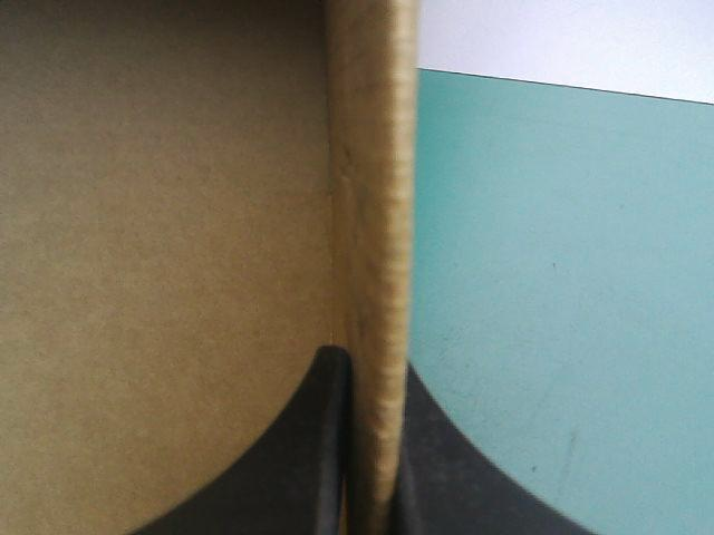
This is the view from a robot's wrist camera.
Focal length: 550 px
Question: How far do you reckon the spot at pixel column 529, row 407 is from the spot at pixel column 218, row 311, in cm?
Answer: Estimated: 32.3 centimetres.

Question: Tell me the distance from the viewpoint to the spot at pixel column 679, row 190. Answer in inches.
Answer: 20.0 inches from the camera.

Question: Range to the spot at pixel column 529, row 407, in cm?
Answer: About 43.8 centimetres.

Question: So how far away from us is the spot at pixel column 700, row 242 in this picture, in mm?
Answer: It's roughly 480 millimetres from the lens.

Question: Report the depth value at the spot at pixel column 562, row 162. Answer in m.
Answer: The camera is 0.542 metres from the spot at pixel column 562, row 162.

